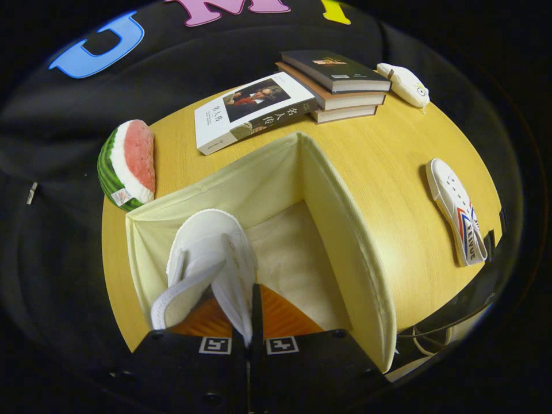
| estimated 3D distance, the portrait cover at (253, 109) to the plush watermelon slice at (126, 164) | 10.7 in |
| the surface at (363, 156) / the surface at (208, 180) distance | 11.7 in |
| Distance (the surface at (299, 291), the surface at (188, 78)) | 27.7 in |
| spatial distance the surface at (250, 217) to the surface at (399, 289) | 11.3 in |
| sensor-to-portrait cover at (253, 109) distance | 12.7 in |
